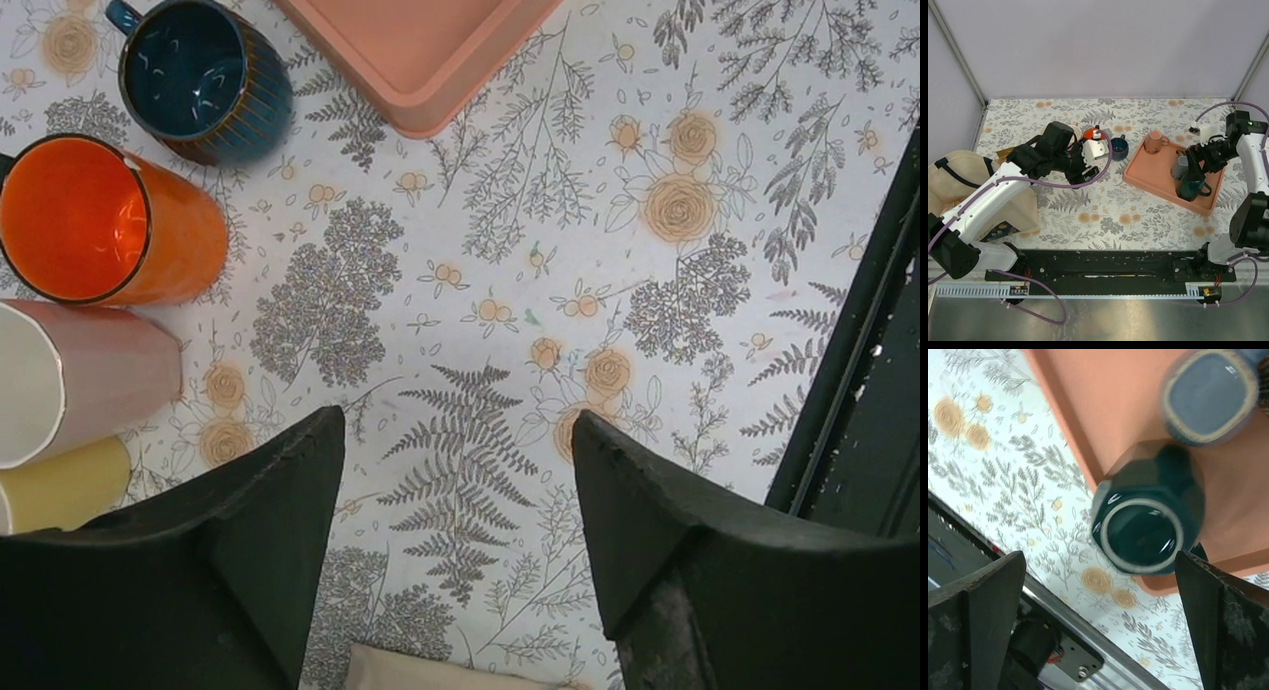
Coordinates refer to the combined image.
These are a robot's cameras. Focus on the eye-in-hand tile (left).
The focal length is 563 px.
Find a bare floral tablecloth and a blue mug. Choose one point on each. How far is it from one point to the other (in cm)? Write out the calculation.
Bare floral tablecloth: pixel (675, 216), depth ≈ 33.2 cm
Blue mug: pixel (203, 70), depth ≈ 34.7 cm
Offset across the image ≈ 30.4 cm
Depth offset = 34.7 - 33.2 = 1.5 cm
Straight-line distance = sqrt(offset across the image^2 + depth offset^2) = sqrt(30.4^2 + 1.5^2) = 30.4 cm
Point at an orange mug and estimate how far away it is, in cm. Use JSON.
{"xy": [102, 225], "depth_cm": 35.3}
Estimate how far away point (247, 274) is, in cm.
36.6
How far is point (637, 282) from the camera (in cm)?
33.7
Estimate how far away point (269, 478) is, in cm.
9.5
